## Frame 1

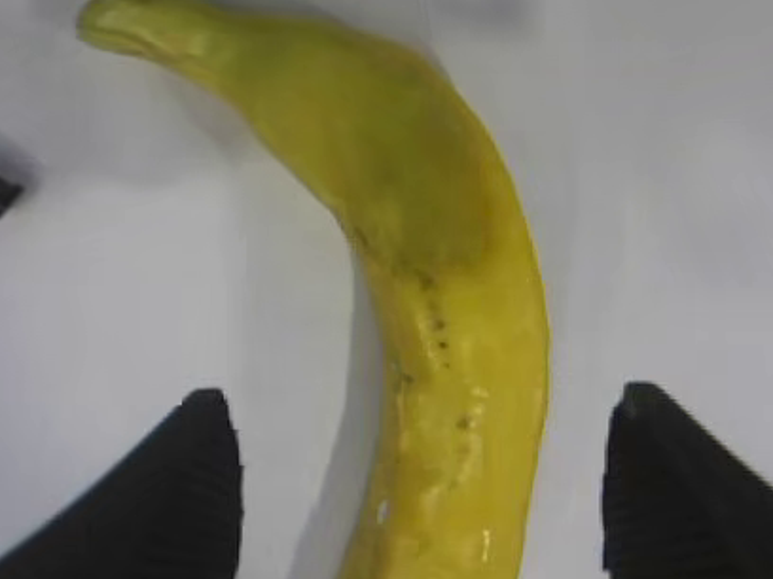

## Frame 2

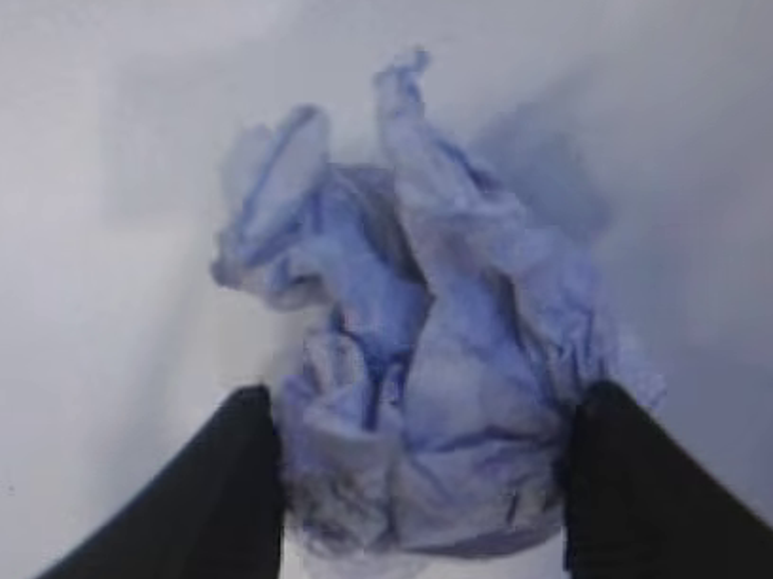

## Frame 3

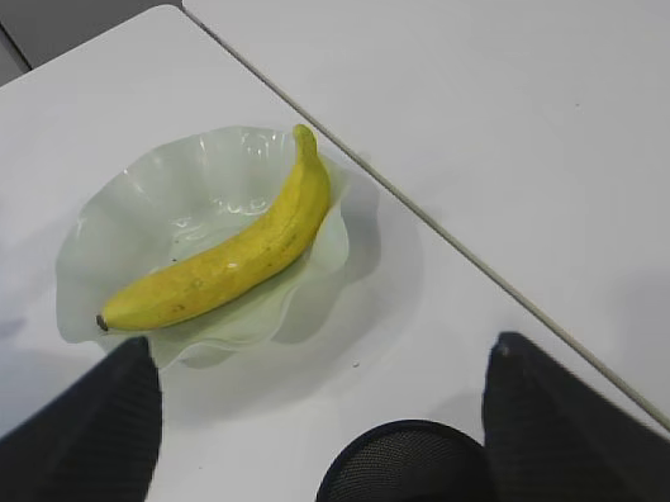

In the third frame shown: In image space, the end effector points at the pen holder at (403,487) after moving down.
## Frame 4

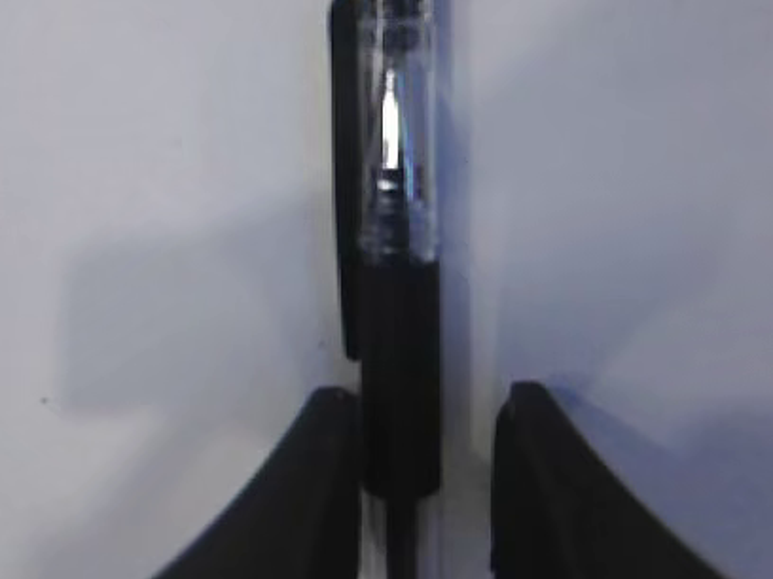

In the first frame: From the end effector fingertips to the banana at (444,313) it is 48 mm.
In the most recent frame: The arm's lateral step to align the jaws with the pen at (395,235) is 3 mm left.
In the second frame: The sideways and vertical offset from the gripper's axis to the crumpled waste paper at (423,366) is 0 mm right and 11 mm up.
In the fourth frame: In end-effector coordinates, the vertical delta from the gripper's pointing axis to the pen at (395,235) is 23 mm up.
